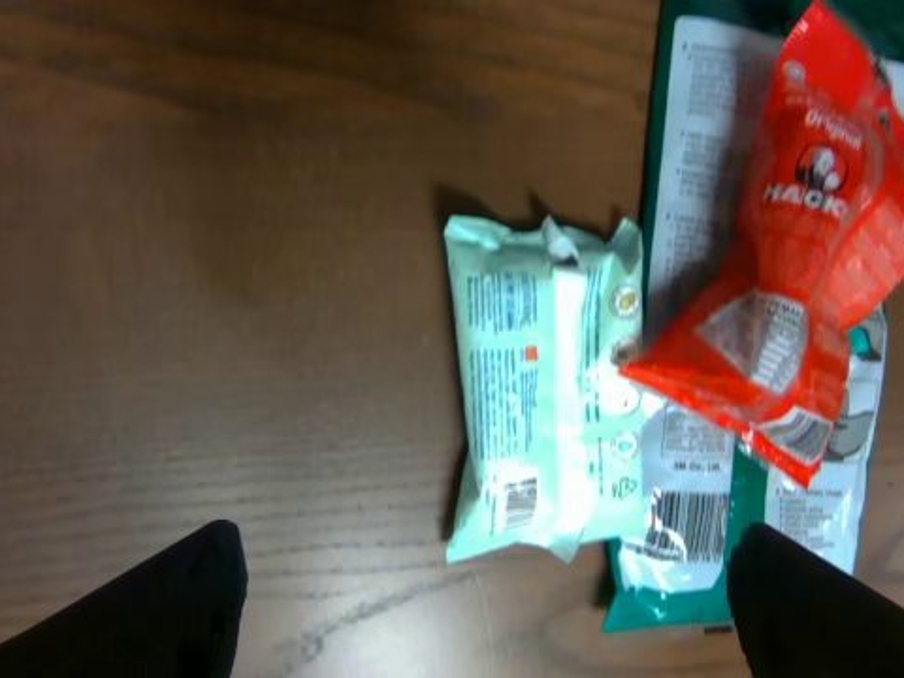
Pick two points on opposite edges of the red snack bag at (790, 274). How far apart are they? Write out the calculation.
Real size ≈ 14.6 cm
Endpoints: (711, 418), (890, 96)
Size in the image = √((890 - 711)² + (418 - 96)²) = 368 px
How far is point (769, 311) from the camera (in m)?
0.211
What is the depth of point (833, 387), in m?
0.238
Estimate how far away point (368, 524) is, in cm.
24.0
